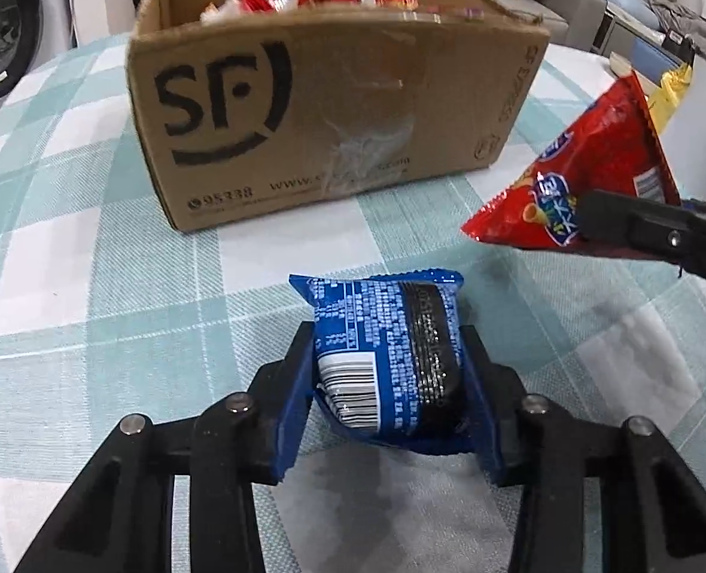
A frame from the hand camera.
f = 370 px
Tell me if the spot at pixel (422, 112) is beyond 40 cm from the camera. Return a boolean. false
